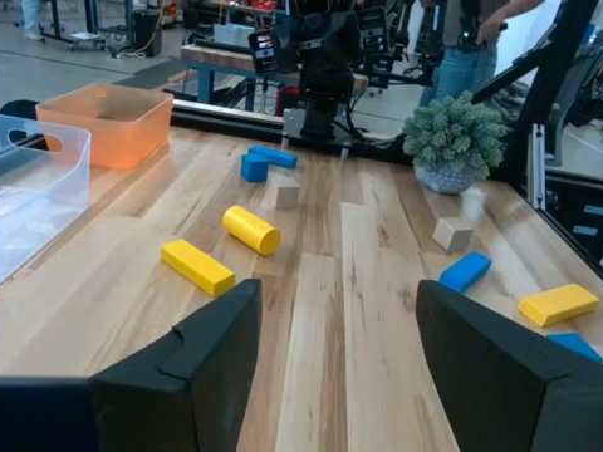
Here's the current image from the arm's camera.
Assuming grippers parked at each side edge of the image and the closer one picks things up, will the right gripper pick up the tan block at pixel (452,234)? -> yes
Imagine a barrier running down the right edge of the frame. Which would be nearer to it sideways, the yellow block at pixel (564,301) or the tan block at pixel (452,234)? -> the yellow block
